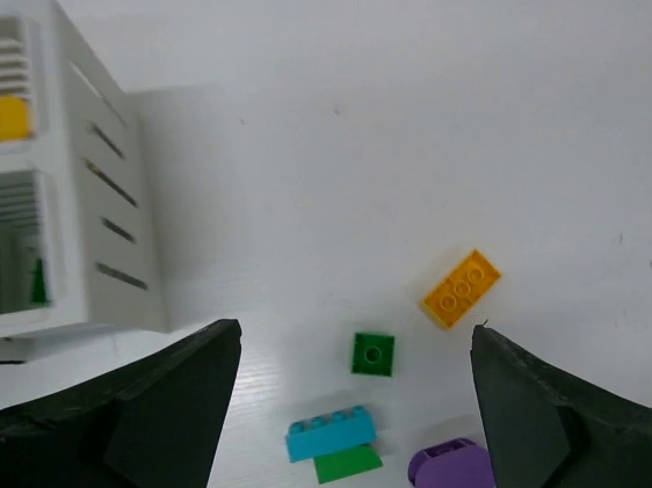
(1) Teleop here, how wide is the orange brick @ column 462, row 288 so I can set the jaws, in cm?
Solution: Around 3.1 centimeters, I'd say.
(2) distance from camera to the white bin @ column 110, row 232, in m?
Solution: Looks like 0.277 meters.
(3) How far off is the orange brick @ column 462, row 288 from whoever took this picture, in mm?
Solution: 366 millimeters.
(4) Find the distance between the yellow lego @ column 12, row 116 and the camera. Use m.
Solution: 0.288 meters, roughly.
